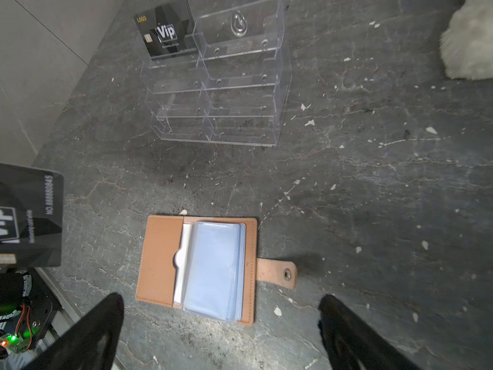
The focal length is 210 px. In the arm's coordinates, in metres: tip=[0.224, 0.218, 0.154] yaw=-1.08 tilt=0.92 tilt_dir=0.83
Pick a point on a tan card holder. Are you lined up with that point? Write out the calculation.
Tan card holder: at (155, 285)
Spot straight below the gripper: (275, 285)
Error right in the picture ≈ -0.151 m
Error up in the picture ≈ -0.002 m
Picture right, in the arm's axes = (cos(yaw), sin(yaw)) = (cos(-1.08), sin(-1.08)) = (0.471, -0.882)
Picture up, in the arm's axes = (-sin(yaw), cos(yaw)) = (0.882, 0.471)
Move = error right × picture right + error up × picture up = -0.151 × (0.471, -0.882) + (-0.002) × (0.882, 0.471) = (-0.073, 0.132) m
Goal = tip + move = (0.224, 0.218) + (-0.073, 0.132) = (0.151, 0.350) m
Length of the move = √((-0.073)² + 0.132²) = 0.151 m
Lined up (within 0.02 m)? 0.151 ≥ 0.02, so no
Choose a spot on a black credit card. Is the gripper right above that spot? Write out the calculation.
Black credit card: at (165, 23)
Spot straight below the gripper: (275, 285)
Error right in the picture ≈ -0.090 m
Error up in the picture ≈ 0.287 m
Picture right, in the arm's axes = (cos(yaw), sin(yaw)) = (cos(-1.08), sin(-1.08)) = (0.471, -0.882)
Picture up, in the arm's axes = (-sin(yaw), cos(yaw)) = (0.882, 0.471)
Move = error right × picture right + error up × picture up = -0.090 × (0.471, -0.882) + 0.287 × (0.882, 0.471) = (0.211, 0.215) m
Goal = tip + move = (0.224, 0.218) + (0.211, 0.215) = (0.435, 0.433) m
Length of the move = √(0.211² + 0.215²) = 0.301 m
Lined up (within 0.02 m)? 0.301 ≥ 0.02, so no
